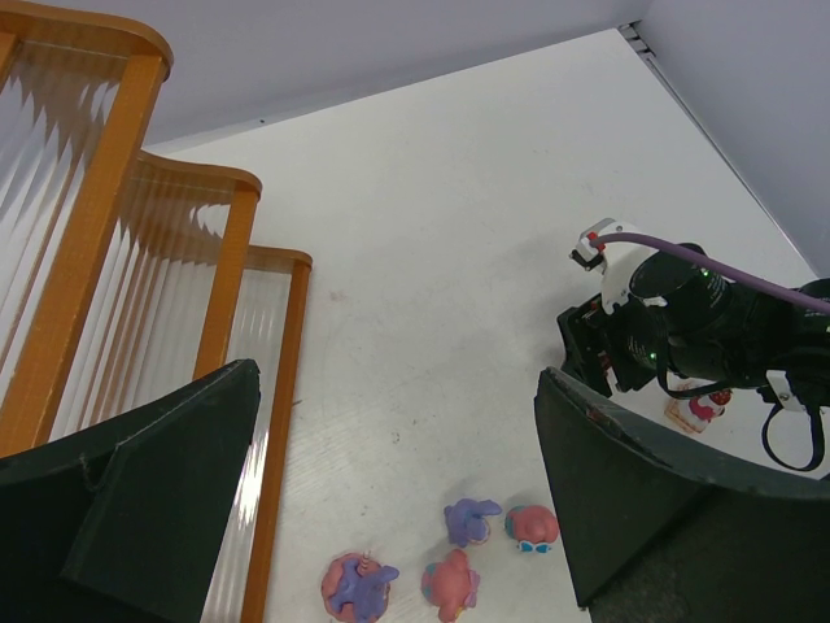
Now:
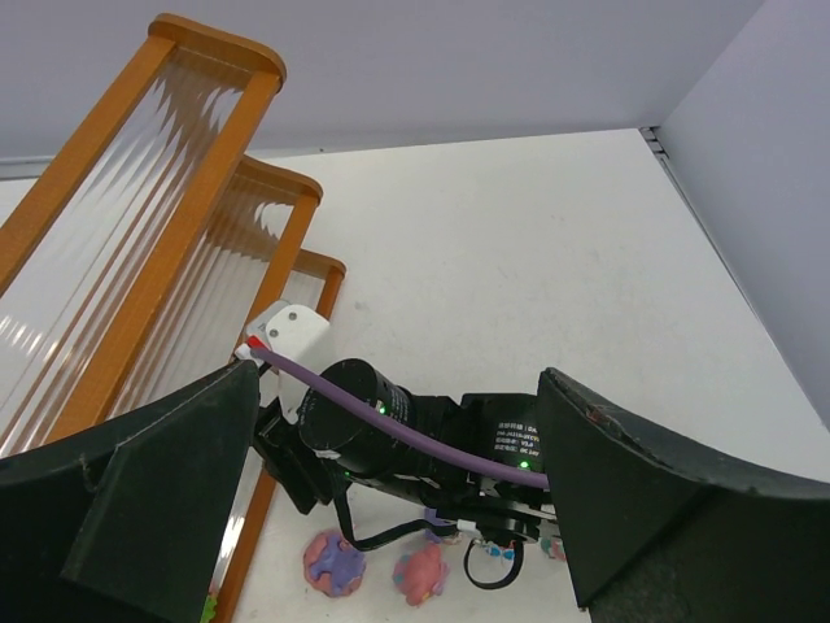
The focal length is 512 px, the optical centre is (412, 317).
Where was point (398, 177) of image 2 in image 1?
[354, 137]
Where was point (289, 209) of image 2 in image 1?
[226, 208]
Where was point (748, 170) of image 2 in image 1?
[750, 55]
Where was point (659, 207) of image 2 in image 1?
[652, 116]
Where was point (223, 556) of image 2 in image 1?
[234, 605]
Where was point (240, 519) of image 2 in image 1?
[245, 562]
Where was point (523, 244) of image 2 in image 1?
[506, 189]
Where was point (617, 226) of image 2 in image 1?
[609, 148]
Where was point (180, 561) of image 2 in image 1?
on the gripper
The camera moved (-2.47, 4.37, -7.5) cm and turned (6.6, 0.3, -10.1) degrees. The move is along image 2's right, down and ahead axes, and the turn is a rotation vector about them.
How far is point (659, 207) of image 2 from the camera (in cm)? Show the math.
Match in image 1: (652, 116)
Lens distortion: small
Corrected for the turn = (652, 116) rotated by (-6.6, -0.3, 10.1) degrees = (666, 224)
Parallax in y = 224 - 207 = 17 px
Pixels from centre = 224 - 317 = -93 px
Depth = (focal length * move down - pixels from centre * move ahead) / parallax = (512 * 4.37 - (-93) * (-7.5)) / 17 = (2237.44 - 697.5) / 17 = 1539.94 / 17 = 90.6 cm
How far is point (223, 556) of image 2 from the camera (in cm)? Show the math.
Match in image 1: (234, 605)
Lens distortion: small
Corrected for the turn = (234, 605) rotated by (-6.6, -0.3, 10.1) degrees = (161, 649)
Parallax in y = 649 - 556 = 93 px
Pixels from centre = 649 - 317 = 332 px
Depth = (focal length * move down - pixels from centre * move ahead) / parallax = (512 * 4.37 - 332 * (-7.5)) / 93 = (2237.44 - (-2490)) / 93 = 4727.44 / 93 = 50.8 cm
